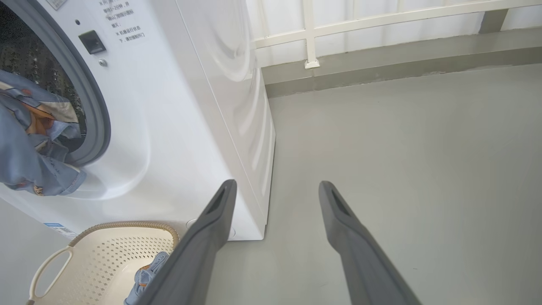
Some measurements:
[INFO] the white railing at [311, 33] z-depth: 92.2 centimeters
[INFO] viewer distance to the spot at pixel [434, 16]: 83.9 centimeters
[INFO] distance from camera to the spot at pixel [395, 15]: 85.8 centimeters
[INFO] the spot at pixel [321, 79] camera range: 96.2 centimeters
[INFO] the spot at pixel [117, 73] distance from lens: 24.2 centimeters
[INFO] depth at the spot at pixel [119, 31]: 19.5 centimeters
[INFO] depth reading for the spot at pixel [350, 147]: 65.8 centimeters
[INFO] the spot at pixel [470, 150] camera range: 54.5 centimeters
